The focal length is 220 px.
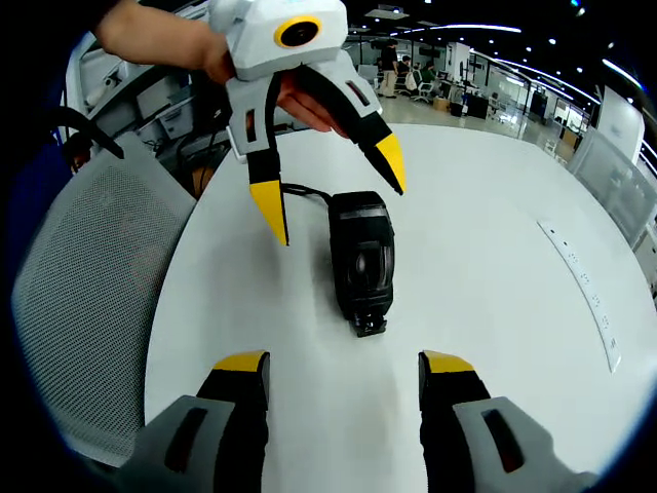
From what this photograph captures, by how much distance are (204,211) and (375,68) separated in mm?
5314

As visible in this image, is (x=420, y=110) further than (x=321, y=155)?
Yes

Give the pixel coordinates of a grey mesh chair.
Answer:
(93,298)

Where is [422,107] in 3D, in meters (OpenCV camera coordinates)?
(1.835, -3.112, 3.684)

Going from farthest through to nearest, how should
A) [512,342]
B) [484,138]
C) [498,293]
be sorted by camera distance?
[484,138] > [498,293] > [512,342]

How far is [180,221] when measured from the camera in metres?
0.302

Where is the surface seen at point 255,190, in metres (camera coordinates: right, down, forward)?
(-0.057, -0.042, 0.139)

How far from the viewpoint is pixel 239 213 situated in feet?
0.951

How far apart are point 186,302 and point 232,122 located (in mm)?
190

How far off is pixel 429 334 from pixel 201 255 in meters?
0.271

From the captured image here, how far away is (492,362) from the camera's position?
0.450ft

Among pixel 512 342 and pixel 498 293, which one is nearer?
pixel 512 342

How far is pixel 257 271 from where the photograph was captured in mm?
219

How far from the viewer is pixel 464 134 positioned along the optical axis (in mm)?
487

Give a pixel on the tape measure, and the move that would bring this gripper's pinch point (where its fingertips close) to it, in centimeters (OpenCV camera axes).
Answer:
(361, 260), offset (1.2, -5.6, 1.9)

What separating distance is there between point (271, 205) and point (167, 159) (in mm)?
1239

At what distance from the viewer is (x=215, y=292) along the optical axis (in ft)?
0.670

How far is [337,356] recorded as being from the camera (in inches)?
6.25

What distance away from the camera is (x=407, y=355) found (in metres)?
0.155
